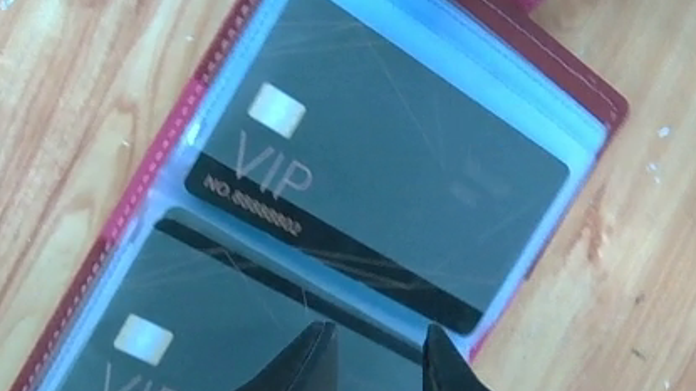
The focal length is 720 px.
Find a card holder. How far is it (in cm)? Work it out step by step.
Position in the image: (371, 158)
Endpoints: (147, 151), (477, 345)
Apparent size = sqrt((477 - 147)**2 + (345 - 151)**2) = 383 px
True size ~ 9.7 cm
Depth = focal length * true size / apparent size = 720 * 9.7 / 383 = 18.2 cm
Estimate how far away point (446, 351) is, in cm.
12.5
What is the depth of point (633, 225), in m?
0.218
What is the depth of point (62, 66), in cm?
15.9
